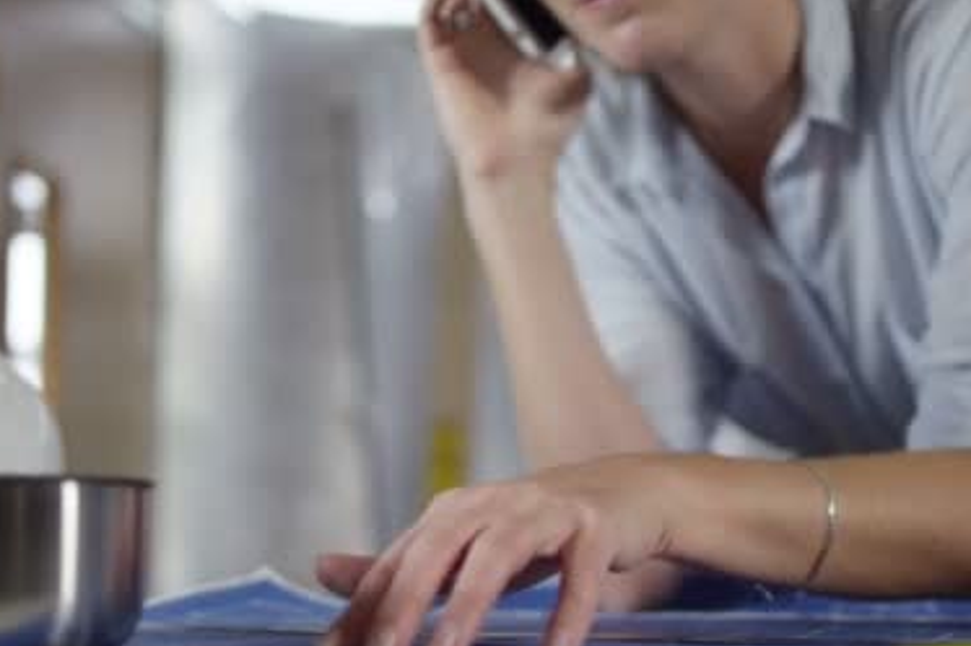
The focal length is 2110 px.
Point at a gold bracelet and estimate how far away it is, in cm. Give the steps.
Position in the image: (829, 522)
Edge pixels: (819, 468), (819, 582)
Apparent size = 582 − 468 = 114 px
Physical size ≈ 6.0 cm
Distance from the camera = focal length × physical size / apparent size = 2110 × 6.0 / 114 = 111.1 cm
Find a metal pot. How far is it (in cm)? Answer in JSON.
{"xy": [29, 564], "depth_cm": 86.9}
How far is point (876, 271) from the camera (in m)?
1.43
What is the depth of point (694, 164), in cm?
150.4
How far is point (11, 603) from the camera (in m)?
0.87
